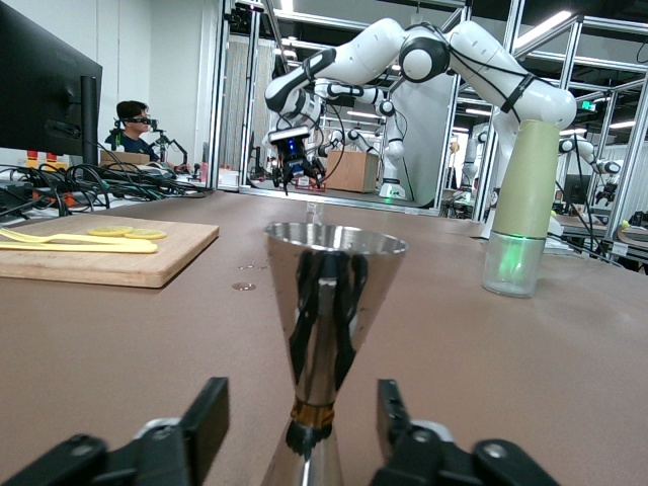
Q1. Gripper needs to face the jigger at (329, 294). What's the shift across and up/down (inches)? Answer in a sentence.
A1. Pointing the fingers straight at the jigger at (329, 294) calls for a shift of 0.4 in right and 2.1 in up.

